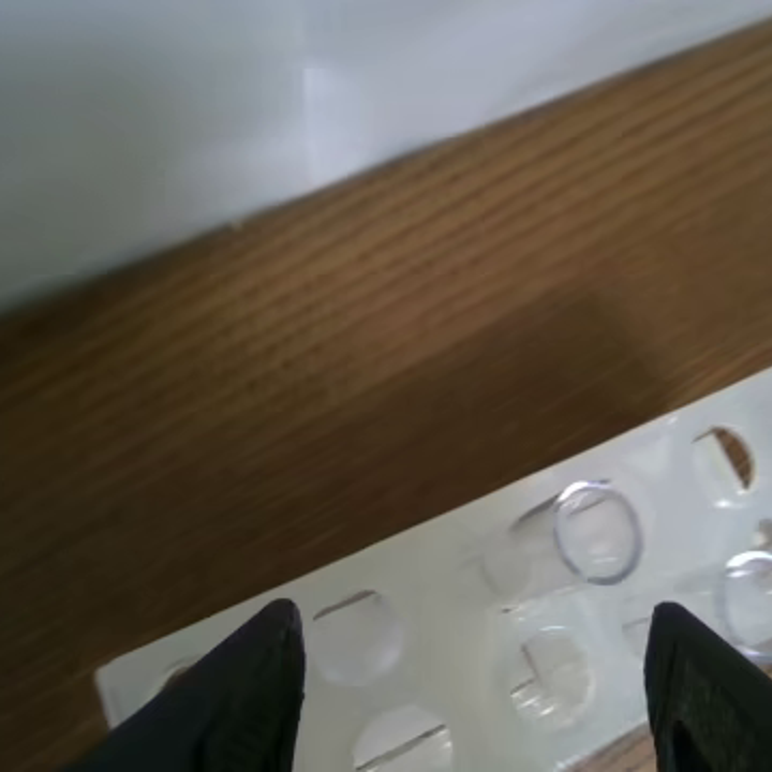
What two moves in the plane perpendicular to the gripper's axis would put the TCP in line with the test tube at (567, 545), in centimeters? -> The sideways and vertical offset from the gripper's axis to the test tube at (567, 545) is 1.9 centimeters to the right and 2.1 centimeters down.
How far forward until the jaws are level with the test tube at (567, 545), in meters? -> Approx. 0.047 meters.
